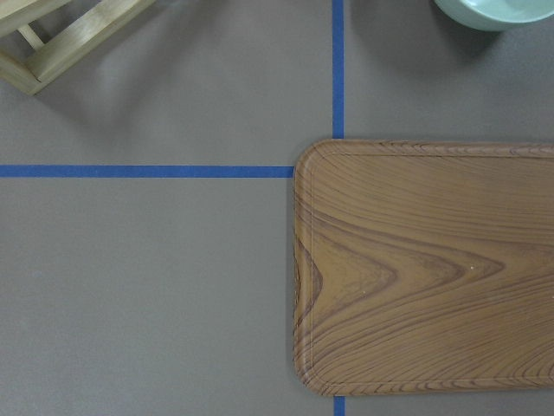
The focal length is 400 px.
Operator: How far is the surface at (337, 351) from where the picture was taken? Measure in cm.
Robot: Approximately 33.6 centimetres.
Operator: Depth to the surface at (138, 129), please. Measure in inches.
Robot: Approximately 13.3 inches.
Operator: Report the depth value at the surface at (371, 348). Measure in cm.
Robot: Approximately 33.8 centimetres.
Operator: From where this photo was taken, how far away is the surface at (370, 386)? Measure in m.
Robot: Approximately 0.338 metres.
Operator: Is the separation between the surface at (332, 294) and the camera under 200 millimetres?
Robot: Nope.
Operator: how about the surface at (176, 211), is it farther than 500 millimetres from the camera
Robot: Nope.
